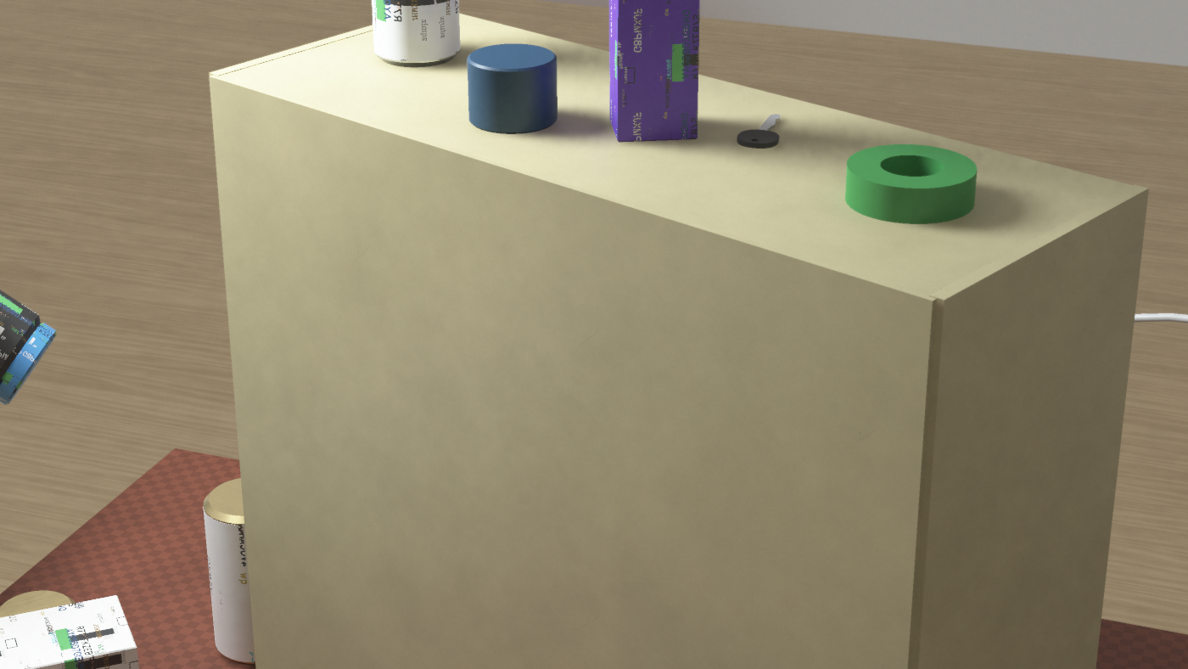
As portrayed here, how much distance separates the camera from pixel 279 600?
143.2 centimetres

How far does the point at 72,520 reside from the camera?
11.406 feet

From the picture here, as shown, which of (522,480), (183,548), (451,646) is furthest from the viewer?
(183,548)

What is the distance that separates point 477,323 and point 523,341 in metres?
0.036

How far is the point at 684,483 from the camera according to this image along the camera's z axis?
1139 millimetres

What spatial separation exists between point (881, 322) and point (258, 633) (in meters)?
0.611

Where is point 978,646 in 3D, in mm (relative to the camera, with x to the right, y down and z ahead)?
(200, 162, 1120)

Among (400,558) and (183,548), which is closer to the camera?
(400,558)

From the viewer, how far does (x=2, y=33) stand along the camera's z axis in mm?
5978

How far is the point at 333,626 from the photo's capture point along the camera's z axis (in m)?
1.400

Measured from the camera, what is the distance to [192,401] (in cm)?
387.0

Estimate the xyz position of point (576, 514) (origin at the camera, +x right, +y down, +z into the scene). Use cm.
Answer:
(-1.0, 10.1, 120.5)

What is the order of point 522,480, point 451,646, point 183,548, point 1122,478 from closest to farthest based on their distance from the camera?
point 522,480 < point 451,646 < point 183,548 < point 1122,478

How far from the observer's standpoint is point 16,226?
4.654 meters

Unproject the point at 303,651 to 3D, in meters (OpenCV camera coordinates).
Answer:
(-0.193, 0.210, 1.432)

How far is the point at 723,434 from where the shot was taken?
3.637 feet

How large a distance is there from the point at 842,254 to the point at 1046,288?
0.107 m

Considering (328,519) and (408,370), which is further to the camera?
(328,519)

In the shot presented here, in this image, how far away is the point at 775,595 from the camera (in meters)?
1.120

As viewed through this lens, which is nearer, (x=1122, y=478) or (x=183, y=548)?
(x=183, y=548)

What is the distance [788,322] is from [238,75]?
0.425m

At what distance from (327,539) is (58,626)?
17.4cm

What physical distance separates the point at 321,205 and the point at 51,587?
0.526m
